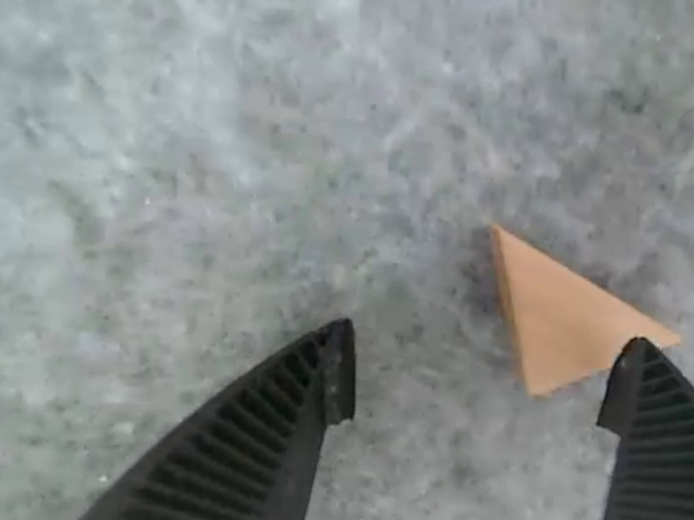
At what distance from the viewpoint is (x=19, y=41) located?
103 millimetres

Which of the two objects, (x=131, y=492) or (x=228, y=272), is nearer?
(x=131, y=492)

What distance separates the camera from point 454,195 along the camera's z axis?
4.71 inches

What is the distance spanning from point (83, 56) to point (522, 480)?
120 mm

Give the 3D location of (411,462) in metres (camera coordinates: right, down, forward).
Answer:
(0.014, 0.043, 0.136)

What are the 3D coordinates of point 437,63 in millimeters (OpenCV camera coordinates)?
(16, -35, 112)

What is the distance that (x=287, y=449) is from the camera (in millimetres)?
95

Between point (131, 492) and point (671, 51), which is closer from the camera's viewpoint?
point (131, 492)

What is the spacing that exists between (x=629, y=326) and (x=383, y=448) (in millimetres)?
56

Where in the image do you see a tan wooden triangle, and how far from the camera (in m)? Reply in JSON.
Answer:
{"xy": [558, 314], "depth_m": 0.123}

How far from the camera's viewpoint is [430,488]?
0.139 m

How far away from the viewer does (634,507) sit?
82 mm

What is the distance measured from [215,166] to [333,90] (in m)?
0.024

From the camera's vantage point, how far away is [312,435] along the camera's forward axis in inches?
4.23

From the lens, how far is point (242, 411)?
10.0 centimetres

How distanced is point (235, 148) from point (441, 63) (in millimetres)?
39

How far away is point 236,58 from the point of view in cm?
10.8
